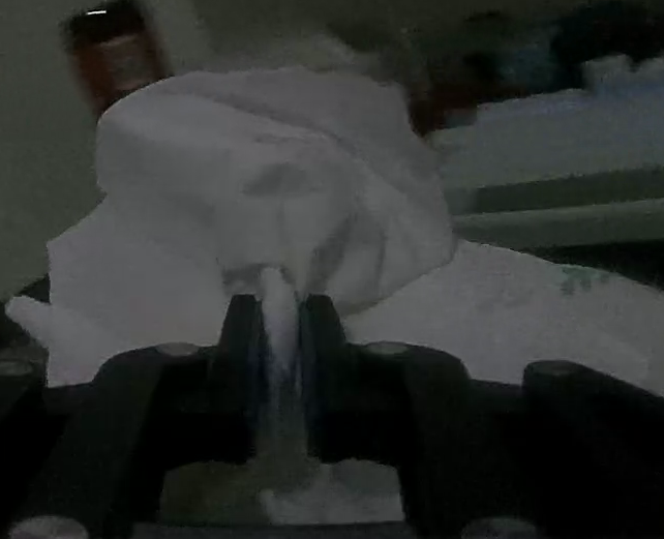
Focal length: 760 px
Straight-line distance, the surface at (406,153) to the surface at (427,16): 0.532 metres.
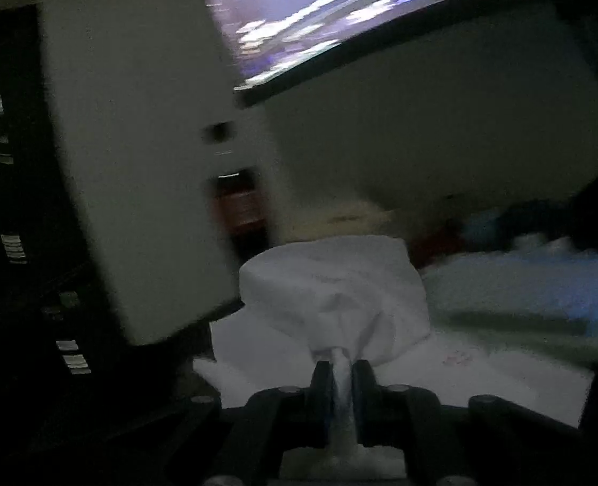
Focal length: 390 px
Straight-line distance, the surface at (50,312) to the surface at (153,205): 0.489 metres.
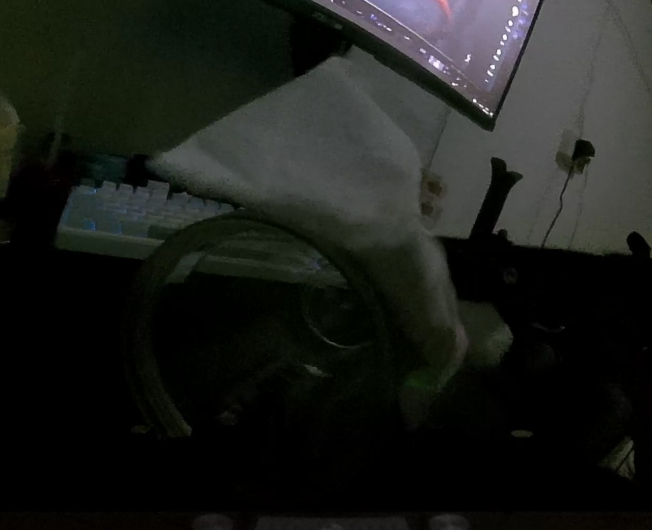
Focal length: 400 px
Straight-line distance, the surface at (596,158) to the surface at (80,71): 1.469 metres.
